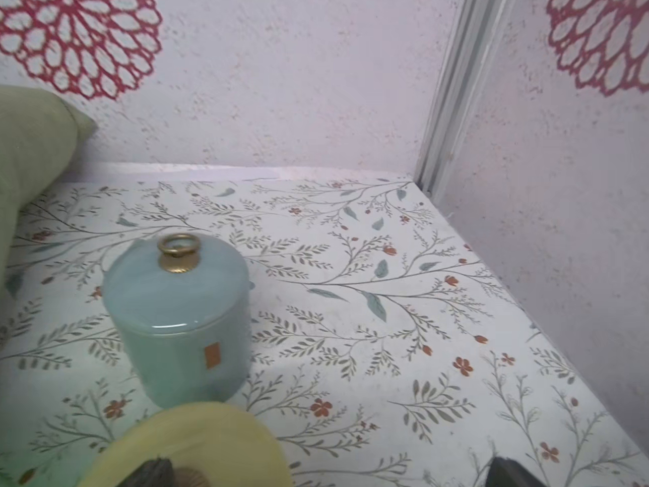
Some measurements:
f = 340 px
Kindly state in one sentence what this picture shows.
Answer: The picture shows a pale blue-green lidded canister with a gold-coloured ring on top, standing on a surface with a botanical print, with a yellow rounded object in front of it.
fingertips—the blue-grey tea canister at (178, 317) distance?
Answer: About 0.125 m from the blue-grey tea canister at (178, 317).
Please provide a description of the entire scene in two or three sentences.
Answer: A pale blue-green lidded canister stands on a white surface printed with branches, leaves and small flowers, and a yellow rounded object is partly visible at the bottom edge. A soft green object, resembling a cushion, is at the left edge. Behind are pale, speckled walls with red openwork decorations, and a light-coloured vertical strip runs along the corner.
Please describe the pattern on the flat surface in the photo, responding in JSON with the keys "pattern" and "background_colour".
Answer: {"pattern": "floral with leafy branches and small reddish-orange flowers", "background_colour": "white"}
